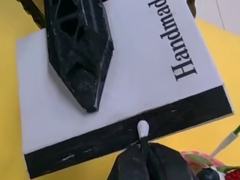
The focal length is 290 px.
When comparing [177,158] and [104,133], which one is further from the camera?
[104,133]

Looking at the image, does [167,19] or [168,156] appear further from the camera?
[167,19]

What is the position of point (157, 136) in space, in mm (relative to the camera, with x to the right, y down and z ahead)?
(15, 20, 121)

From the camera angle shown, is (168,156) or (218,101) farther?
(218,101)

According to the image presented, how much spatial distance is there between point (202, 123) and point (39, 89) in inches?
2.96

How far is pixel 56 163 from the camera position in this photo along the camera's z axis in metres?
0.12

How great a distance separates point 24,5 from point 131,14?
6.4cm

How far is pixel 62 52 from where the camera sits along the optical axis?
5.16 inches

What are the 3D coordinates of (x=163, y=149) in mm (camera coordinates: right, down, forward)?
(14, 19, 91)

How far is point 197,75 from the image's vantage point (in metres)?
0.12

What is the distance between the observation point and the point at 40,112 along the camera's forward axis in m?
0.13

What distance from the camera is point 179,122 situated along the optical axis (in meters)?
0.12

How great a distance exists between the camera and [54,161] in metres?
0.12

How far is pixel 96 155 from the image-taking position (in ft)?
0.40

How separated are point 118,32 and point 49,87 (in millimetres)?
42

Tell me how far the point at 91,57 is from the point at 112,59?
12 mm

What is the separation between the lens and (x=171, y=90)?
124 millimetres

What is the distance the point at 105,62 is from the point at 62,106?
2.7 centimetres

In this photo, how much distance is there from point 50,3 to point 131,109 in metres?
0.06

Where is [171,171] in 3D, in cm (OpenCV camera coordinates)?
(1.4, 2.1, 7.6)

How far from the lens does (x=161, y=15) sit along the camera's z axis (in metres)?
0.14
